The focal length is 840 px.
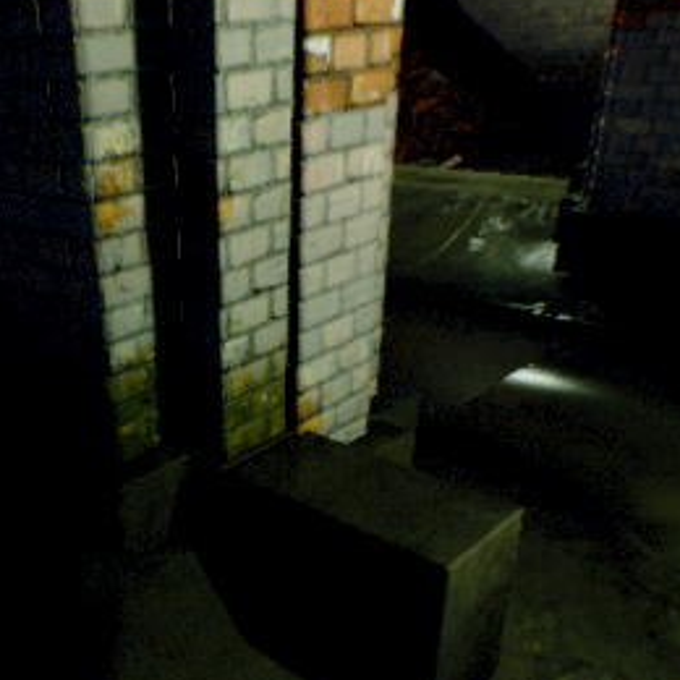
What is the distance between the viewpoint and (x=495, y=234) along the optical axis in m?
6.53

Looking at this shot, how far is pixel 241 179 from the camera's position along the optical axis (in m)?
2.14

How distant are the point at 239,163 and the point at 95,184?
35cm

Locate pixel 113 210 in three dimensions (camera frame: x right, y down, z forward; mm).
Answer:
(-577, -320, 2101)

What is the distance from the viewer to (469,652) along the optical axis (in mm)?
2177

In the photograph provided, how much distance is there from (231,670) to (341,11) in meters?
1.69

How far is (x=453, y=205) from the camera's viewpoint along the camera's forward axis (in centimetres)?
690

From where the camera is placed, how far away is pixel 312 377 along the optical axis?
2.51 metres

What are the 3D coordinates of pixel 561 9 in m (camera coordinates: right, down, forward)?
(2.46, -3.84, 11.57)

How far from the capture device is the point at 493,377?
15.8 feet

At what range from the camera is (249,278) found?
2.26 m

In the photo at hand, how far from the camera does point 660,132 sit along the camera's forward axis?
5.59 meters

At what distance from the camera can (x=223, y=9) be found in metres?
1.97

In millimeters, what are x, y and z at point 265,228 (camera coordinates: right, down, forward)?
(-212, -279, 2261)
